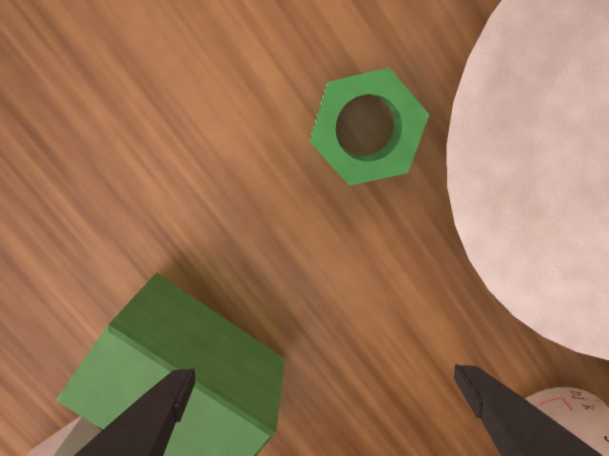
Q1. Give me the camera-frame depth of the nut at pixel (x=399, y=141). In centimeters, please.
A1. 18.3 cm

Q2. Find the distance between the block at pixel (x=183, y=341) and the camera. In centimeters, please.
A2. 18.8 cm

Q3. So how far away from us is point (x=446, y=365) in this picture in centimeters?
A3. 22.8 cm

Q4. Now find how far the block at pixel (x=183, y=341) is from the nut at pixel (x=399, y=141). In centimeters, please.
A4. 11.0 cm

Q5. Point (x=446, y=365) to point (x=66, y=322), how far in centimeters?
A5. 17.5 cm

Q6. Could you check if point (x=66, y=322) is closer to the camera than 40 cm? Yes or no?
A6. Yes

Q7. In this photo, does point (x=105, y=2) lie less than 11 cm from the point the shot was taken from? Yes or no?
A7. No

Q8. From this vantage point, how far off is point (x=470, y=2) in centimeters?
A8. 18.9 cm

